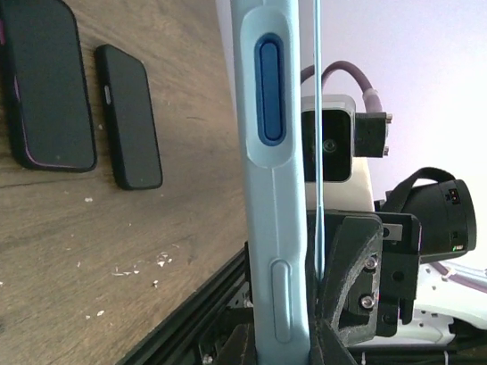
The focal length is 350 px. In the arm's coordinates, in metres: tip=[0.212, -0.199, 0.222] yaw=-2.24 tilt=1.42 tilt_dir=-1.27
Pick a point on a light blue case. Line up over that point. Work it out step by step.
Light blue case: pixel (264, 21)
Where the gripper would land: left of the picture
Error right in the picture: about -0.059 m (measured parallel to the ground, though from here the point appears right of the landing spot)
Error up in the picture: about 0.046 m
Picture right, in the arm's axes = (cos(yaw), sin(yaw)) = (cos(-2.24), sin(-2.24)) = (-0.620, -0.784)
Picture up, in the arm's axes = (-sin(yaw), cos(yaw)) = (0.784, -0.620)
Move = error right * picture right + error up * picture up = -0.059 * (-0.620, -0.784) + 0.046 * (0.784, -0.620) = (0.073, 0.018) m
New position = tip + move = (0.212, -0.199) + (0.073, 0.018) = (0.285, -0.181) m
Length of the move = sqrt(0.073^2 + 0.018^2) = 0.075 m
Lined up to begin with (within 0.02 m)? 0.075 >= 0.02, so no
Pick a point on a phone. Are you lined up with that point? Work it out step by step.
Phone: pixel (121, 73)
Where the gripper would land: left of the picture
Error right in the picture: about 0.097 m
Error up in the picture: about 0.298 m
Picture right, in the arm's axes = (cos(yaw), sin(yaw)) = (cos(-2.24), sin(-2.24)) = (-0.620, -0.784)
Picture up, in the arm's axes = (-sin(yaw), cos(yaw)) = (0.784, -0.620)
Move = error right * picture right + error up * picture up = 0.097 * (-0.620, -0.784) + 0.298 * (0.784, -0.620) = (0.173, -0.261) m
New position = tip + move = (0.212, -0.199) + (0.173, -0.261) = (0.385, -0.460) m
Length of the move = sqrt(0.173^2 + (-0.261)^2) = 0.313 m
Lined up (within 0.02 m)? 0.313 >= 0.02, so no
